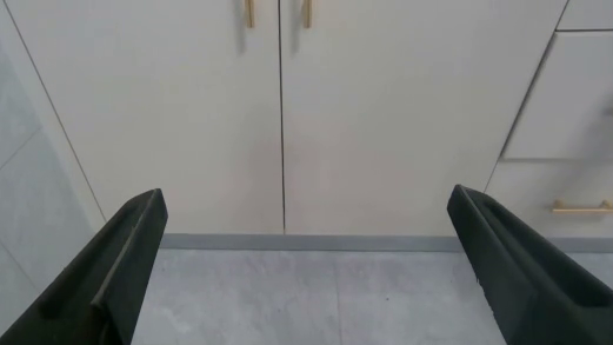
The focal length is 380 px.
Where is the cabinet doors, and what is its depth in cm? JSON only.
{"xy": [400, 106], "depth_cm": 66.6}
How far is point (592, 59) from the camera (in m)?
0.596
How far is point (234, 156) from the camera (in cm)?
75.8
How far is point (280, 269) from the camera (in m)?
0.989
